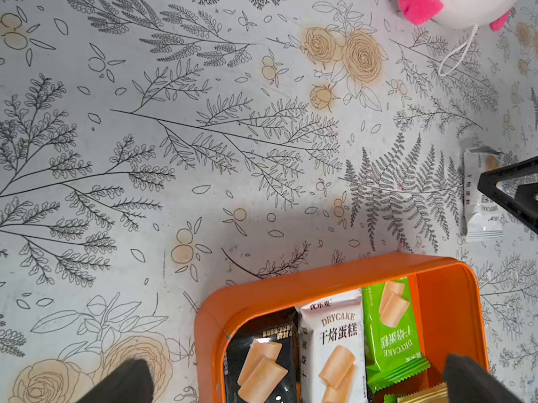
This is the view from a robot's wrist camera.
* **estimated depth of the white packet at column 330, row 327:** 0.195 metres
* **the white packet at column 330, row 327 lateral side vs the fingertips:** right
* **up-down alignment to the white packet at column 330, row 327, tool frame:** down: 0.070 metres
